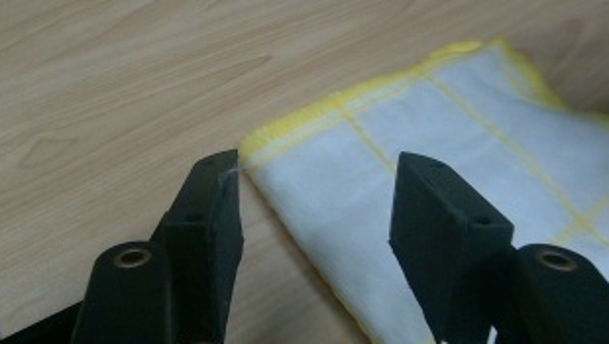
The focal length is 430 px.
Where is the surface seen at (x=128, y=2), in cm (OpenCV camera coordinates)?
(-9.0, -8.6, 21.2)

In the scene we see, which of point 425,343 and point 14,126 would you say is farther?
point 14,126

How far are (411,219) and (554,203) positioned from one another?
0.331 feet

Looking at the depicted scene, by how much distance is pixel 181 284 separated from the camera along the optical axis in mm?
75

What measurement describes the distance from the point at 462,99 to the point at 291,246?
0.099 metres

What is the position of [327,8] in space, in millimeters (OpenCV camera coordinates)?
(12, -86, 227)

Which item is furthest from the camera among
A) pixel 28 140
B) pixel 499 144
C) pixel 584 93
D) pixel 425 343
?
pixel 584 93

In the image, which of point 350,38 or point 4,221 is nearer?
point 4,221

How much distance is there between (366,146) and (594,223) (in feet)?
0.292

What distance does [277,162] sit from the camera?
0.501ft

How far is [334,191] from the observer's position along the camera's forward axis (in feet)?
0.484

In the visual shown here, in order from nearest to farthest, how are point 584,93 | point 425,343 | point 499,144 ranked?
point 425,343, point 499,144, point 584,93

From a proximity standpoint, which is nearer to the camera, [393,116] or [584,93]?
[393,116]

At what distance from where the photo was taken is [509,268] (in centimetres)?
7.4

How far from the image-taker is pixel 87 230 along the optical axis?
0.138 m

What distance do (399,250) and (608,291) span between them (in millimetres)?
42

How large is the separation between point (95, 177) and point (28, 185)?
2.3 cm

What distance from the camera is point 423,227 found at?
89 millimetres

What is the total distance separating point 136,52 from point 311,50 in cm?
8.2

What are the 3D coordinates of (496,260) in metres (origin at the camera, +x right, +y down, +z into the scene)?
(0.033, 0.015, 0.075)

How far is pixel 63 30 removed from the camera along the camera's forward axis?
0.195 m

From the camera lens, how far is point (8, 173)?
0.147 m

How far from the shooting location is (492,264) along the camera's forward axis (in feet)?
0.247
